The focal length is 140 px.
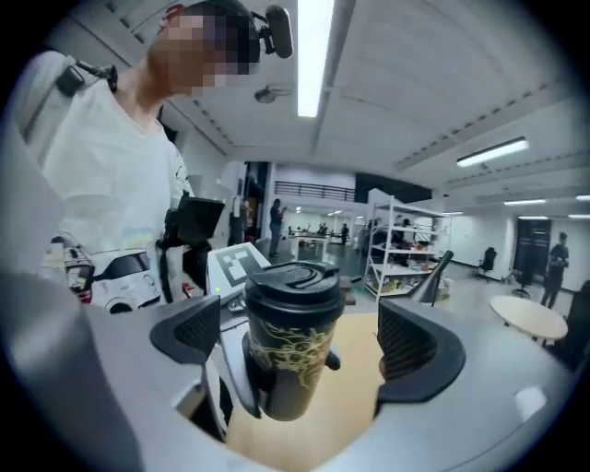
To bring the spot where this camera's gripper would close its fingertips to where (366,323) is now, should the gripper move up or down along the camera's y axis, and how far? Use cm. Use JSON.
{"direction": "down", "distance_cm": 50.1}

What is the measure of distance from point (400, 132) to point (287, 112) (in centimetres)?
165.1

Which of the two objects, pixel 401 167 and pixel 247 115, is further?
pixel 401 167

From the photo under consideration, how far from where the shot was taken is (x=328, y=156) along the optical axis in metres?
2.567

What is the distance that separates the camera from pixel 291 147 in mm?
2596

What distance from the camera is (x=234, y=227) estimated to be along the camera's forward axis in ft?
10.333

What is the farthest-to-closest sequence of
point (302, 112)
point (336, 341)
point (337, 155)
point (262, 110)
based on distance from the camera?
point (337, 155) > point (262, 110) > point (302, 112) > point (336, 341)

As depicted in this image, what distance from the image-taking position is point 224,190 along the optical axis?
7.342 ft

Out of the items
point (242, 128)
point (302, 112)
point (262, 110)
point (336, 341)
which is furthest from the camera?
point (242, 128)

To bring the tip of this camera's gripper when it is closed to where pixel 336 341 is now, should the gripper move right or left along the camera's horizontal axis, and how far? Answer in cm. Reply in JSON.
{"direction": "right", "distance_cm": 20.4}

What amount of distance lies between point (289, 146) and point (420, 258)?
3.729m

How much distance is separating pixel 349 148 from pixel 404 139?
96.9 centimetres

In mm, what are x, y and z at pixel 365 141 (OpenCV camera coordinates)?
(1129, -1547, 1932)

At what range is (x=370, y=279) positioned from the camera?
2.673m

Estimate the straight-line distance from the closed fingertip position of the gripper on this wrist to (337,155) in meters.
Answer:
3.059

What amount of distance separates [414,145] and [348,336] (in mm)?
2764

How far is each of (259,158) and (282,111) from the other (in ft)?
4.425

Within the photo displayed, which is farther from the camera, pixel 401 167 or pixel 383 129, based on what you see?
pixel 401 167

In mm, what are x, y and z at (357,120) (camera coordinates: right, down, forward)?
(809, -1555, 1495)

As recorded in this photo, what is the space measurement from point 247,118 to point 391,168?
9.355ft

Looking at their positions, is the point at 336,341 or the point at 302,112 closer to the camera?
the point at 336,341

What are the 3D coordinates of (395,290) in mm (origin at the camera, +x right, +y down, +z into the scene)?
(1886, 1098, 2236)

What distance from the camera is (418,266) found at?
7.461 ft

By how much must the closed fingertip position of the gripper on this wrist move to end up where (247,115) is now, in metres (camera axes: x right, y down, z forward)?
(-0.729, -1.781, 1.488)

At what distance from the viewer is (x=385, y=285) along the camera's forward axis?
2198 mm

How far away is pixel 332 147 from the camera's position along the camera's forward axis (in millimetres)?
2334

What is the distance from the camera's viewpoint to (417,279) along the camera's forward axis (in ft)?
8.065
